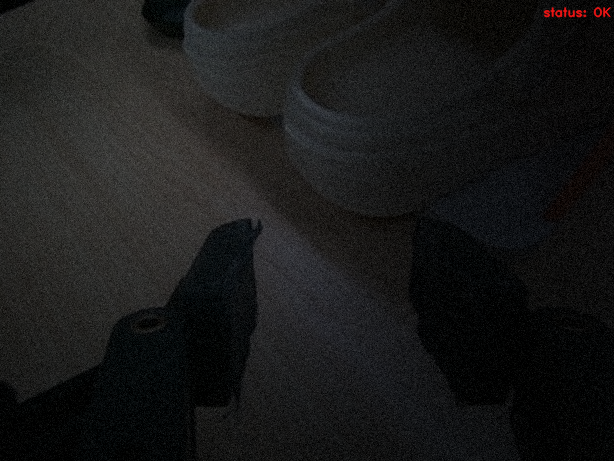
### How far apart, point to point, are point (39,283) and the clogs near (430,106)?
21 centimetres

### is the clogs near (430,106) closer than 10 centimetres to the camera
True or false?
false

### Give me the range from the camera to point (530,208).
20 centimetres

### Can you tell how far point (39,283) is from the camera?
22 centimetres

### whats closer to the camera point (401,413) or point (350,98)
point (401,413)

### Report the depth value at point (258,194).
24 centimetres

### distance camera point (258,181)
24 centimetres

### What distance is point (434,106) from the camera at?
17 centimetres

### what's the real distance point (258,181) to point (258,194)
1 centimetre

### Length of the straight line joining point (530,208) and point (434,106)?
7 centimetres

